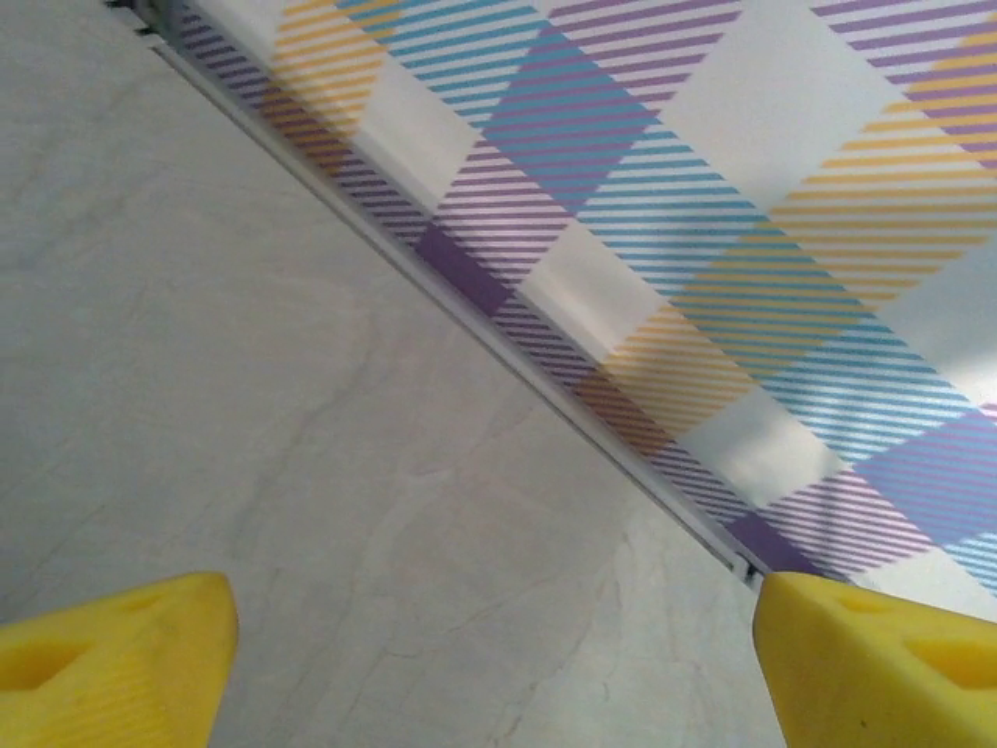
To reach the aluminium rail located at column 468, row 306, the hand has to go left.
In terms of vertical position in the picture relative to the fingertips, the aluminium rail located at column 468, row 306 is further up.
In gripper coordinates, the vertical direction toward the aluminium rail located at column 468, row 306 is down.
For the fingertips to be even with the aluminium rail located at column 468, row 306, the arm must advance 39.4cm.
